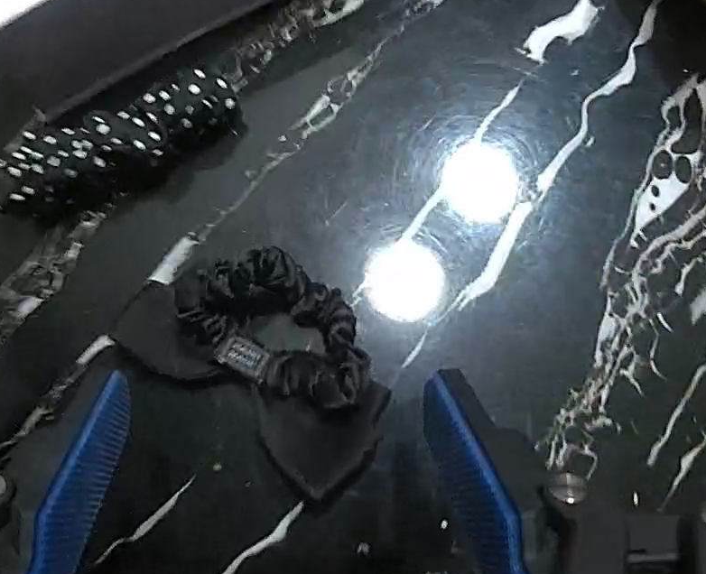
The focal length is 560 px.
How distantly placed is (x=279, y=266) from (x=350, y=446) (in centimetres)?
5.7

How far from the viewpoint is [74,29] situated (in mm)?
160

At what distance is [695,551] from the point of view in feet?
0.218

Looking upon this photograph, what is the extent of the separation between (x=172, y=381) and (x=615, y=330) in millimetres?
143

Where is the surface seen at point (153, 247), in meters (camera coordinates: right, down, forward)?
(-0.067, -0.013, 0.178)

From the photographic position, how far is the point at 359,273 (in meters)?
0.175

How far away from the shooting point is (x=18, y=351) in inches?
6.65

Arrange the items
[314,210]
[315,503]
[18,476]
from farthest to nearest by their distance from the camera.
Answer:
[314,210] → [315,503] → [18,476]

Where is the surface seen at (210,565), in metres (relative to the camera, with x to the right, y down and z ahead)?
(-0.040, 0.086, 0.151)

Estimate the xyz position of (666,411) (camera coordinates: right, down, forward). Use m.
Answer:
(0.105, 0.043, 0.161)

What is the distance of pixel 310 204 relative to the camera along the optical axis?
181mm

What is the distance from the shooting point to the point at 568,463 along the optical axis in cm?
15.8

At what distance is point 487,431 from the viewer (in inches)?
3.86

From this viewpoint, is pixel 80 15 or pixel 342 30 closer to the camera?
pixel 80 15

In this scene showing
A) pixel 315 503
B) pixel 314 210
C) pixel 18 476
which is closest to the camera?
pixel 18 476

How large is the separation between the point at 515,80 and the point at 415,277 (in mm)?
87

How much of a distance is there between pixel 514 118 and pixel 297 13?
9.5 centimetres

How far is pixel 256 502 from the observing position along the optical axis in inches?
6.15

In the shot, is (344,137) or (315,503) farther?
(344,137)

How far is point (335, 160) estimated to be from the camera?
185 mm

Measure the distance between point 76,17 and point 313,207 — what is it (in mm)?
106

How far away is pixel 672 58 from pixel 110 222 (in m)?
0.237

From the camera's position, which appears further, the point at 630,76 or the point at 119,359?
the point at 630,76
